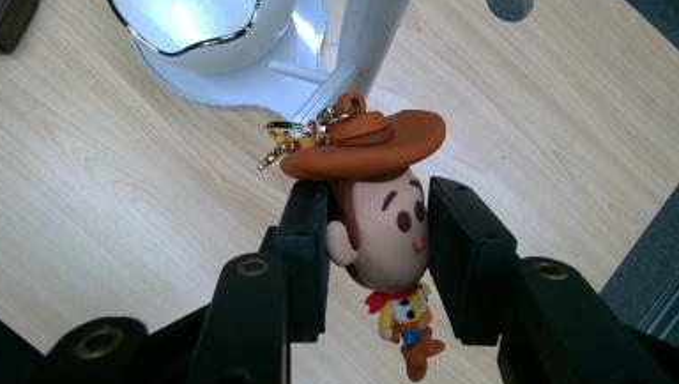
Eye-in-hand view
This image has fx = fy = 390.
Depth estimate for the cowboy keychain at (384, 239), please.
Depth: 92 millimetres.

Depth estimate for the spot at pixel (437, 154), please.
Roughly 355 millimetres from the viewpoint.

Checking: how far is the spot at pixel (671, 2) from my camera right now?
It's about 1245 millimetres away.

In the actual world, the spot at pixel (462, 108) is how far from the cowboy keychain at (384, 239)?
That's roughly 302 millimetres.

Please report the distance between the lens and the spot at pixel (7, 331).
344 millimetres.

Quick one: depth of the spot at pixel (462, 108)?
360 millimetres from the camera.

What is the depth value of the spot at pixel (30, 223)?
320 millimetres, roughly.

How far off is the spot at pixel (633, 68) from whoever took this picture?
379 millimetres, roughly.

